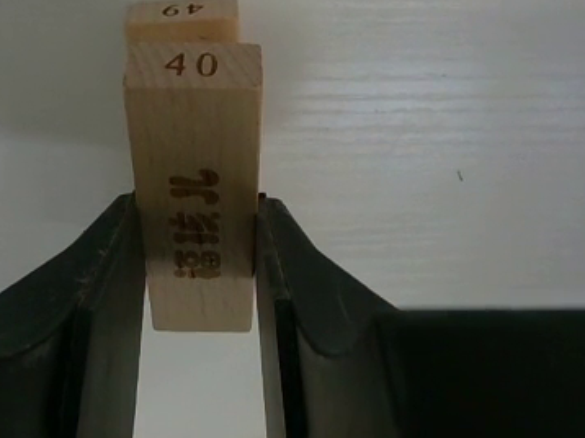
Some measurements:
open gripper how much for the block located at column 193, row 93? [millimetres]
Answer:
24 millimetres.
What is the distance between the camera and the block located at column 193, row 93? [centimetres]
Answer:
11.3 centimetres.
